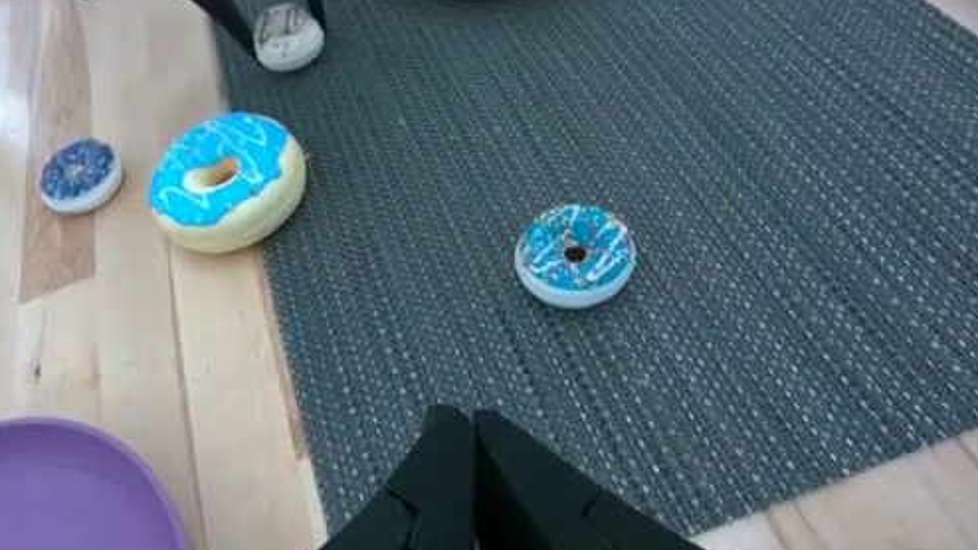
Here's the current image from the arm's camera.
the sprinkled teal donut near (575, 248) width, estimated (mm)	48
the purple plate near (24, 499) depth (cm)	27
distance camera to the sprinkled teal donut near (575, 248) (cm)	27
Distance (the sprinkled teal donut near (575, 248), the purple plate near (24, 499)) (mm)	256
